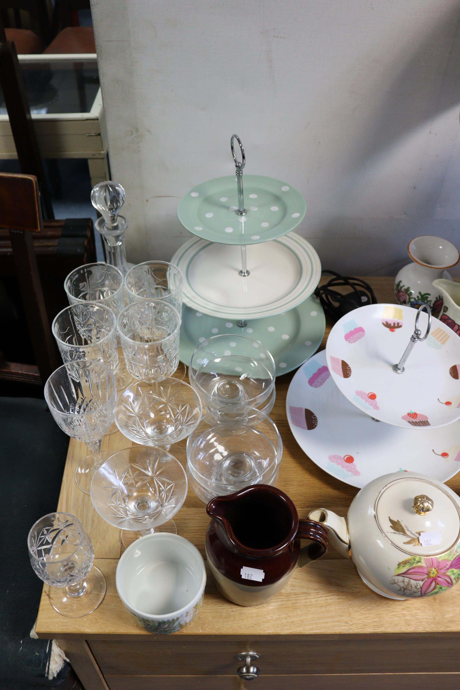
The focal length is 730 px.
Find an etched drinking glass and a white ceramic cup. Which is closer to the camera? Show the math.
Etched drinking glass: at (83, 409), depth ≈ 93.8 cm
White ceramic cup: at (161, 582), depth ≈ 82.7 cm
Comparison: 82.7 < 93.8
Answer: white ceramic cup
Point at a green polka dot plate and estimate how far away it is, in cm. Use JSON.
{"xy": [267, 332], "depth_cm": 107.4}
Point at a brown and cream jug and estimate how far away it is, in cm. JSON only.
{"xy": [258, 544], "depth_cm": 81.9}
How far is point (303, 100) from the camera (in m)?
1.030
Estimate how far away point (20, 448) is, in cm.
107.9
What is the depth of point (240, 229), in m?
0.947
